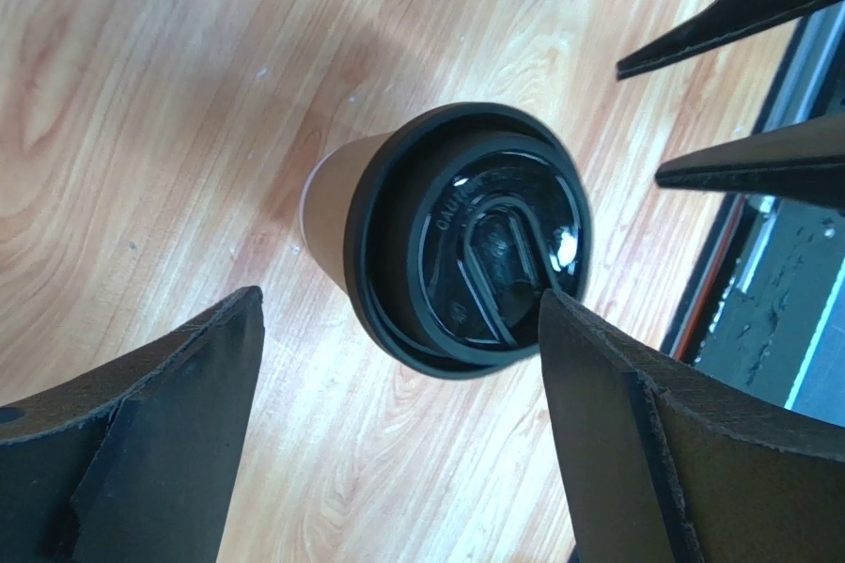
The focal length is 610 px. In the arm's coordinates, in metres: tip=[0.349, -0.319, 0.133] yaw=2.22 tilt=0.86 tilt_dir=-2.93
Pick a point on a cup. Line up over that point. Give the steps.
Cup: at (443, 204)
Where the gripper would land: (357, 286)
Gap right in the image: about 0.020 m
Gap up in the image: about 0.023 m
Image right, in the arm's axes = (cos(yaw), sin(yaw)) = (cos(2.22), sin(2.22)) = (-0.605, 0.797)
Image up, in the arm's axes = (-sin(yaw), cos(yaw)) = (-0.797, -0.605)
Move = gap right * image right + gap up * image up = 0.020 * (-0.605, 0.797) + 0.023 * (-0.797, -0.605) = (-0.030, 0.002) m
Goal = tip + move = (0.349, -0.319) + (-0.030, 0.002) = (0.319, -0.317) m
Length of the move = sqrt((-0.030)^2 + 0.002^2) = 0.030 m
Lined up to begin with (within 0.02 m)? 0.030 >= 0.02, so no
